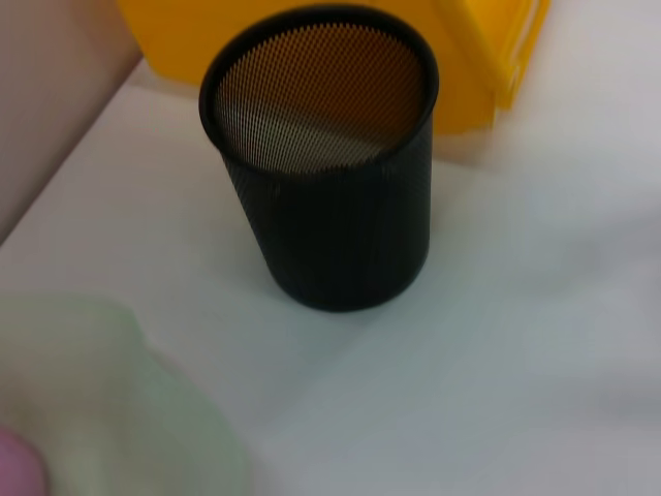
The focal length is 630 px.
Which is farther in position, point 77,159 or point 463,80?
point 77,159

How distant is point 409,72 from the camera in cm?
22.9

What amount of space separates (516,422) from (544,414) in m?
0.011

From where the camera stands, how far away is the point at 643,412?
0.241 metres

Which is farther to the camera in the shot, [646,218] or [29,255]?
[29,255]

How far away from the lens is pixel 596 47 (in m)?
0.346

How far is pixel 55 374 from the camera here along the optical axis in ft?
0.824

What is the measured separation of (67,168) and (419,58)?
8.65 inches

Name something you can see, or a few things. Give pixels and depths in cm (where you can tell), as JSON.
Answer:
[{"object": "black mesh pen holder", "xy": [325, 207]}, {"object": "yellow can", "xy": [475, 61], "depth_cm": 25.8}]

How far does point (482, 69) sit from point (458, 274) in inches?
3.48

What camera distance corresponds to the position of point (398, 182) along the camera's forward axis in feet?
0.698

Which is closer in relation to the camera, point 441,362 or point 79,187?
point 441,362

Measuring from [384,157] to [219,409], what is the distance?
0.133 metres

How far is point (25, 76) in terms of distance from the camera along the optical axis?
320 mm

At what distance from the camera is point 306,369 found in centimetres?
26.9

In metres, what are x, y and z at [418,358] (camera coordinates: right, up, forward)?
(0.040, -0.045, 0.265)

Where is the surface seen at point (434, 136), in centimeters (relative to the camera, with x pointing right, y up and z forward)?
(5.8, 5.9, 32.8)

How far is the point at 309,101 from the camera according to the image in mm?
264
